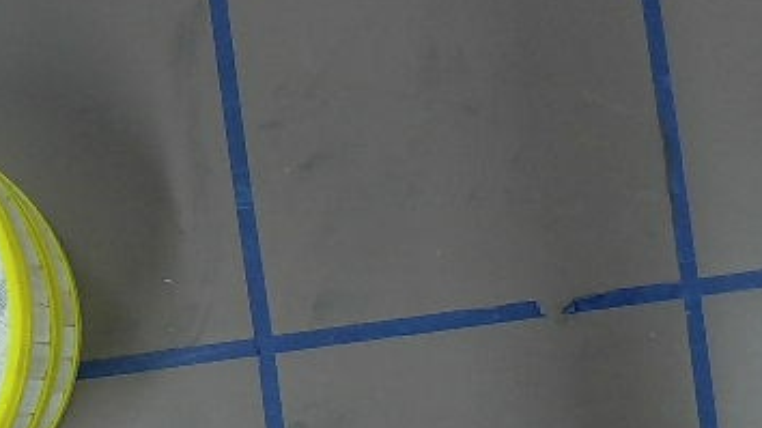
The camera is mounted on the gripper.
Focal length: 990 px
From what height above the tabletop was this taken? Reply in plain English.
The camera is at 544 millimeters.
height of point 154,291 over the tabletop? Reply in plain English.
Its height is 0 millimeters.
